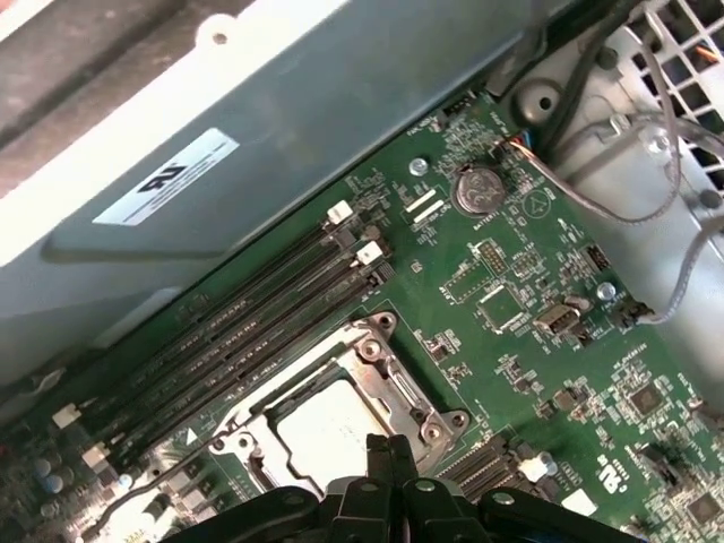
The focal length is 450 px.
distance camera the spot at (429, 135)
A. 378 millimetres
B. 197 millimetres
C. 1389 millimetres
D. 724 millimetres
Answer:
B. 197 millimetres
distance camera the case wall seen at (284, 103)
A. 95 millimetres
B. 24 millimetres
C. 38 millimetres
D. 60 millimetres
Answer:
A. 95 millimetres
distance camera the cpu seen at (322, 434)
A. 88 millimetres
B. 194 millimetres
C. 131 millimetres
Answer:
B. 194 millimetres
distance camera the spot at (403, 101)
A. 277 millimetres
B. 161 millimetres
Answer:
B. 161 millimetres
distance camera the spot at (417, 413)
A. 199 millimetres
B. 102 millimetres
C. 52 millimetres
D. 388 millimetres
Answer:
A. 199 millimetres
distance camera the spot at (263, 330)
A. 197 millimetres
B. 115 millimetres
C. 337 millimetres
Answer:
A. 197 millimetres
